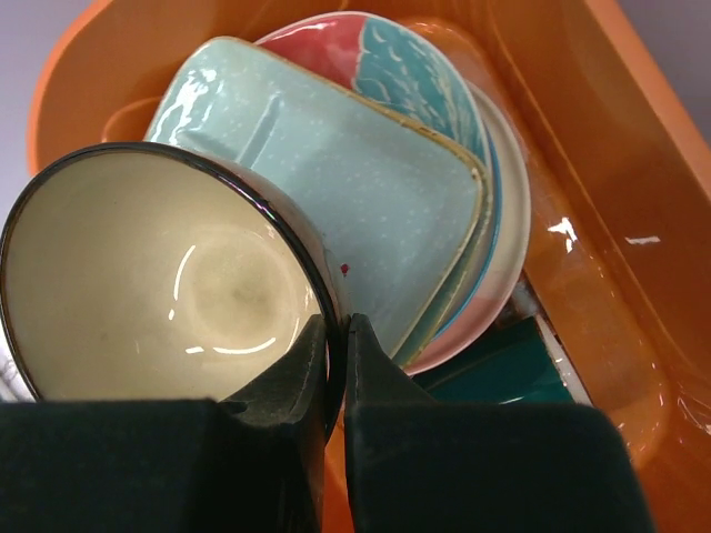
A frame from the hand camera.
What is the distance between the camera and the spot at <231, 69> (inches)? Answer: Approximately 10 inches.
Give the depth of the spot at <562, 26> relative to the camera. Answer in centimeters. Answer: Approximately 18 centimeters.
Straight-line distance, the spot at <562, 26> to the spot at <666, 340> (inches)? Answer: Approximately 7 inches.
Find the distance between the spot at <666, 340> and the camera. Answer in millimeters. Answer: Approximately 239 millimeters.
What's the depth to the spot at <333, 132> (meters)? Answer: Approximately 0.23 meters.
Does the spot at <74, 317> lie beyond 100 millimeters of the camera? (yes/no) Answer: Yes.
